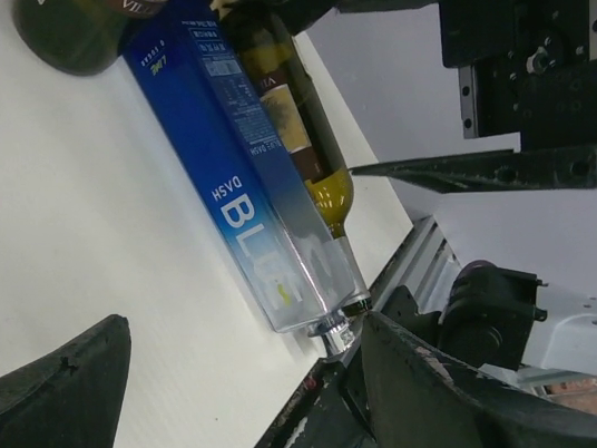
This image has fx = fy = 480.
Is the wine bottle at pixel (257, 35) within 2 inches of the gripper's line of approach?
no
